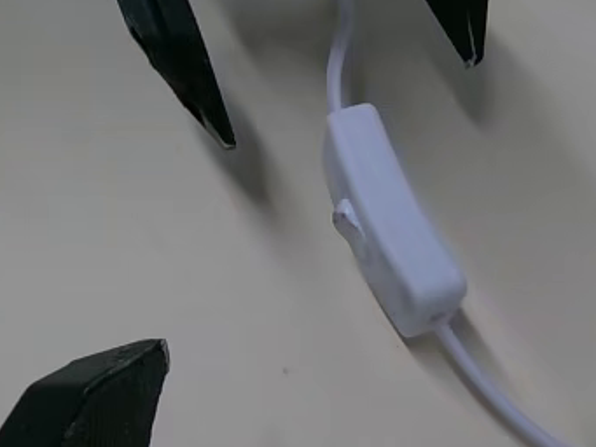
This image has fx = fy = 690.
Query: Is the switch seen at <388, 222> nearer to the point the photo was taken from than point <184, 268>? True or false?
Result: true
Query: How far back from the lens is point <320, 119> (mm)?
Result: About 228 mm from the camera.
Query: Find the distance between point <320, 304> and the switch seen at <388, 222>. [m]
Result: Around 0.036 m, point to point.
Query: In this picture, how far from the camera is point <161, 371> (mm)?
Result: 101 mm.
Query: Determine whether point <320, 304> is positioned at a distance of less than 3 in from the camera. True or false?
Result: false
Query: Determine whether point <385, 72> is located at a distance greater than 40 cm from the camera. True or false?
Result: false
